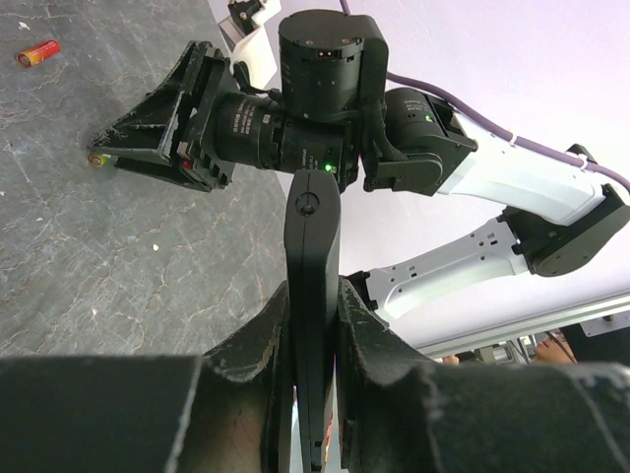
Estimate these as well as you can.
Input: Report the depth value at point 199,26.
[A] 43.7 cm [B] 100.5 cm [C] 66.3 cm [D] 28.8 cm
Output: [C]
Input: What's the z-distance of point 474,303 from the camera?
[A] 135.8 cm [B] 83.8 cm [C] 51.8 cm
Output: [B]
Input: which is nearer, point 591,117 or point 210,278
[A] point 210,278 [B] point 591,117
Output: [A]
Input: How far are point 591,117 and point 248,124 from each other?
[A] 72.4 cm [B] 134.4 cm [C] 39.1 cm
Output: [A]
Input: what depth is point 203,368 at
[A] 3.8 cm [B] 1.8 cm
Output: [A]
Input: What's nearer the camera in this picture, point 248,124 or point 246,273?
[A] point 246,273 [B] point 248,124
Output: [B]
